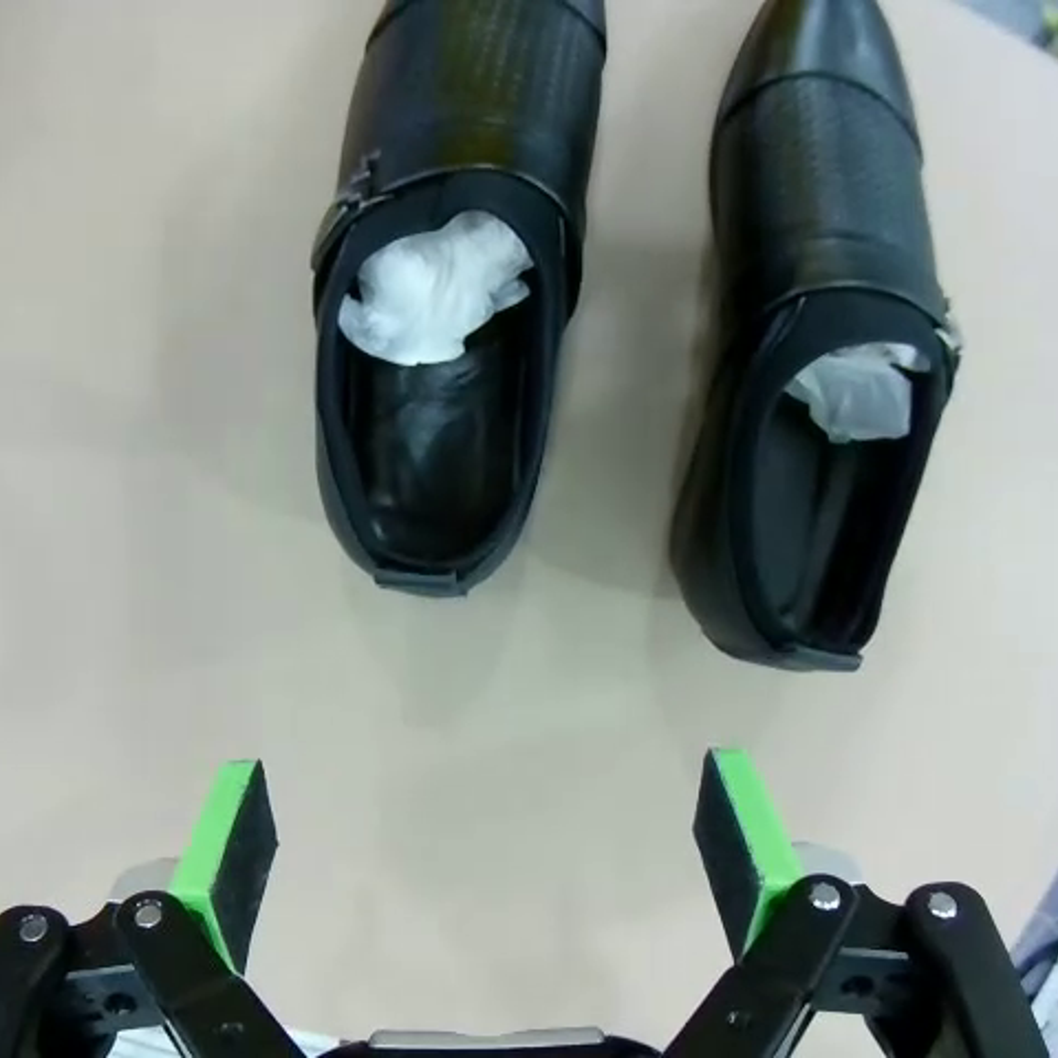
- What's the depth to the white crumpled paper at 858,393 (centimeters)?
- approximately 23.7 centimeters
